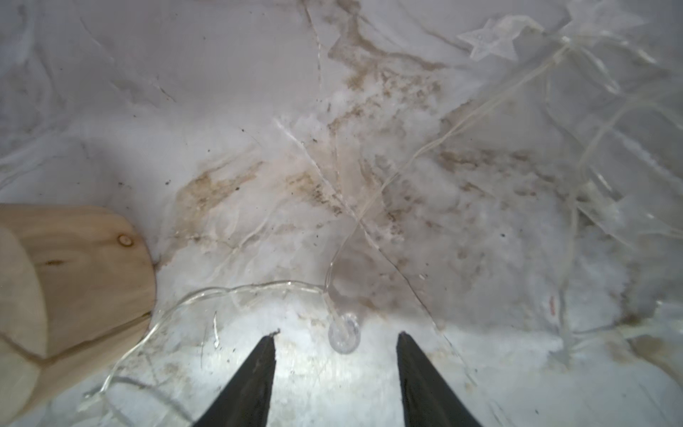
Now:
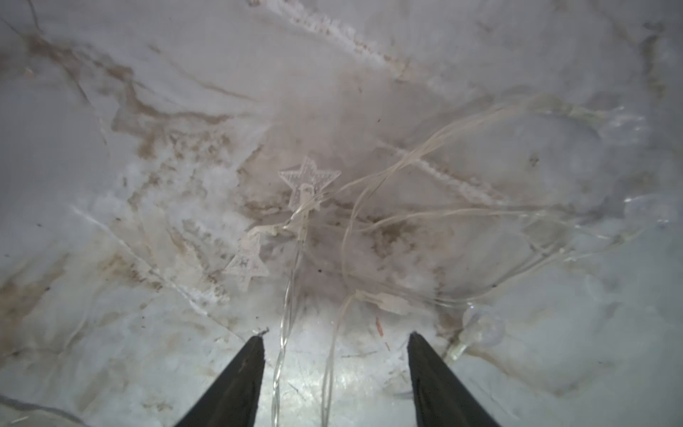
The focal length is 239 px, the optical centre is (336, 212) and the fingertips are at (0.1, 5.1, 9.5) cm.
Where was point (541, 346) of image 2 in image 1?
out of view
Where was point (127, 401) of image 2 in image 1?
[285, 308]
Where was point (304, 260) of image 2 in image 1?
[489, 221]
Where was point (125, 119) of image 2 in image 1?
[342, 49]
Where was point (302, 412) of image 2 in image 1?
[450, 366]
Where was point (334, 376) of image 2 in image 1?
[491, 341]
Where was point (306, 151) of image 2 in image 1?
[517, 115]
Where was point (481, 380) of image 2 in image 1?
[654, 392]
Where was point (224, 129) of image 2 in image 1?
[437, 77]
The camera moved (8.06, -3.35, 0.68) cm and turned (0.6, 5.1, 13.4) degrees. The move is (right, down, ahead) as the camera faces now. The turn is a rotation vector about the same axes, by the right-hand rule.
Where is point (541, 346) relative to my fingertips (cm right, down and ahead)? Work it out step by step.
Match in image 1: out of view, so can't triangulate
Depth ≈ 11.6 cm
Right of the camera ≈ 10.0 cm
Down from the camera ≈ 6.1 cm
Offset = (right, down, depth) - fingertips = (10.0, 6.1, 11.6) - (0.1, 5.1, 9.5) = (9.9, 1.0, 2.1) cm
Would closing now pinch that exact spot? no
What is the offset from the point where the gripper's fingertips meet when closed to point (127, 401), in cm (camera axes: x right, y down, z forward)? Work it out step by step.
Match in image 1: (285, 308)
Lens distortion: small
Corrected for the turn = (285, 308) rotated by (-0.6, -5.1, -13.4) degrees = (287, 325)
Shift in x = 287 - 127 = 160 px
Pixels from centre = 287 - 336 = -49 px
Depth = (focal length · move right - pixels from centre · move ahead) / shift = (239 · 8.06 - (-49) · 0.68) / 160 = (1926.34 - (-33.32)) / 160 = 1959.66 / 160 = 12.2 cm
Right of the camera ≈ -10.7 cm
Down from the camera ≈ 9.0 cm
Offset = (right, down, depth) - fingertips = (-10.7, 9.0, 12.2) - (0.1, 5.1, 9.5) = (-10.8, 3.9, 2.7) cm
Would closing now pinch that exact spot? no
